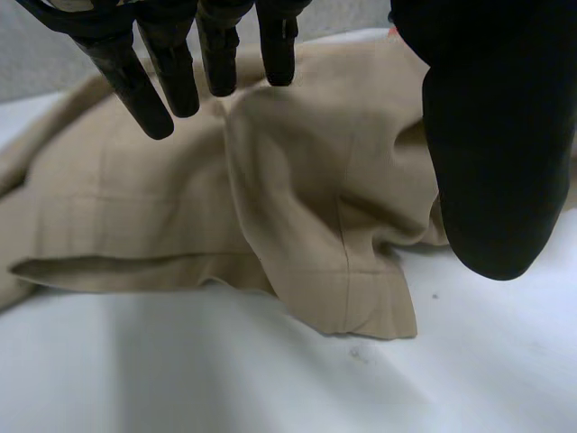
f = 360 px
closer to camera: the point at (27, 17) or the point at (326, 18)? point at (27, 17)
Please report the distance between the lens and the point at (57, 50). I need it in inches. A rough figure will do. 23
Say whether the point at (317, 23) is located less than 54 in from the camera that shot this. (Y/N) Y.
Give the depth of the point at (22, 45) relative to the camera. I need it in inches. A rough figure will do. 22
